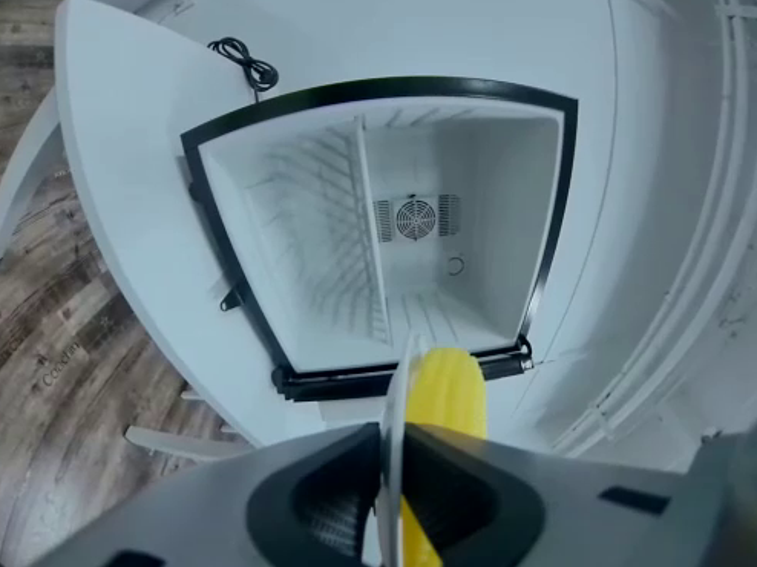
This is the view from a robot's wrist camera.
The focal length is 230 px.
The span of the round fan grille from edge to edge is 8.0 cm.
The picture puts the round fan grille at a depth of 43.9 cm.
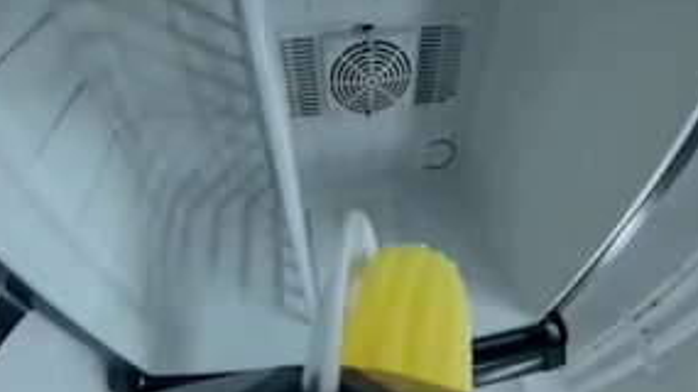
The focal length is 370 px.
The picture puts the round fan grille at a depth of 34.3 cm.
